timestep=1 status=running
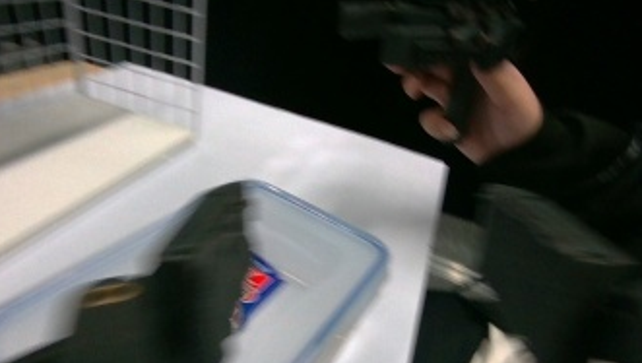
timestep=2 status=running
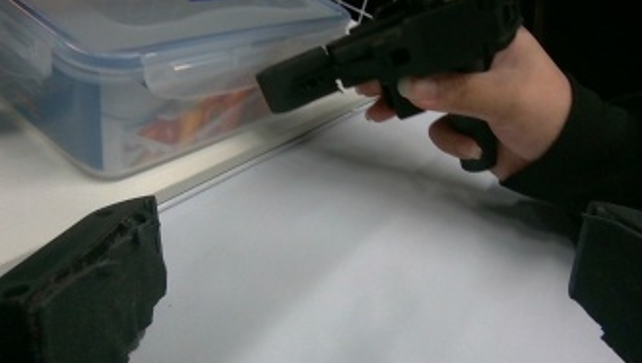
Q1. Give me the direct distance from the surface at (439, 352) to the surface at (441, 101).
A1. approx 144 mm

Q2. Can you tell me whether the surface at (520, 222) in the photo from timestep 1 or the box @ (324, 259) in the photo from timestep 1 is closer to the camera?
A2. The surface at (520, 222) in the photo from timestep 1 is the nearer one.

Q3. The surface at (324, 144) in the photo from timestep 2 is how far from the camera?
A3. Roughly 323 mm.

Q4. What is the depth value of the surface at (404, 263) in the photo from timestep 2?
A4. I'd say 245 mm.

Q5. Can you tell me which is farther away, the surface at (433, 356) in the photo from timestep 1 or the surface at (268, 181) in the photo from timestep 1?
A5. The surface at (268, 181) in the photo from timestep 1.

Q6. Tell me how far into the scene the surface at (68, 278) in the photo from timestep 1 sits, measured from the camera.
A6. 284 mm, roughly.

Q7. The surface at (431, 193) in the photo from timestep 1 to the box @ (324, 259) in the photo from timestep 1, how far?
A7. Around 188 mm.

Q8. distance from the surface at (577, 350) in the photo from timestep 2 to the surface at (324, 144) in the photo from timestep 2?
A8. 209 mm

